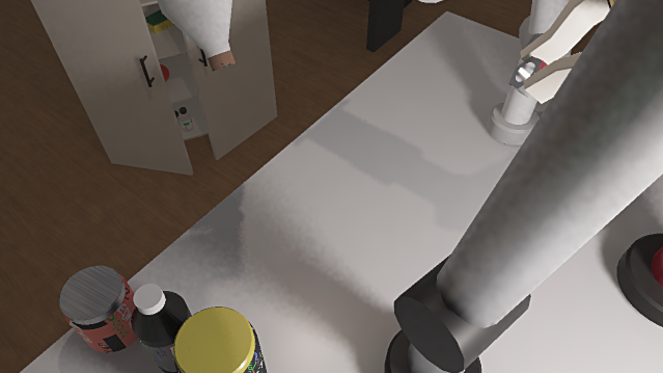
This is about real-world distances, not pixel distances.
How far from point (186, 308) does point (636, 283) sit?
0.57m

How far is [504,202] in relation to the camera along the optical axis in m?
0.32

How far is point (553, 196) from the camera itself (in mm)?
278

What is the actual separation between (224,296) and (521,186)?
1.601 ft

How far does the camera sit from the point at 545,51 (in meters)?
0.39

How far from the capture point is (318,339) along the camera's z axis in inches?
25.29

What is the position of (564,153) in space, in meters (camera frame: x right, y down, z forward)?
(0.118, -0.017, 0.259)

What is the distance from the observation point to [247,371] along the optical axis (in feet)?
1.60

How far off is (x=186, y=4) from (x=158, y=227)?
138.2 cm

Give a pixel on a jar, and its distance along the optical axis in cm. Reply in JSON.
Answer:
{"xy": [222, 365], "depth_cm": 47.4}

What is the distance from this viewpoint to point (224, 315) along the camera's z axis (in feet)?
1.67

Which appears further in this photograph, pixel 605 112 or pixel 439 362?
pixel 439 362

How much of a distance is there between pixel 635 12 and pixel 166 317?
1.594 ft

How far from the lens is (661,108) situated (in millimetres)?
214

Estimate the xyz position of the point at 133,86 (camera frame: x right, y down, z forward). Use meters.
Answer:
(-0.661, -0.330, 1.660)

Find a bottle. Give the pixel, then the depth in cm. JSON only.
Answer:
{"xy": [159, 323], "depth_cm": 52.4}

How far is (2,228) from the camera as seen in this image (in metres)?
1.79

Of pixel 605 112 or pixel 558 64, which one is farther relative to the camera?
pixel 558 64
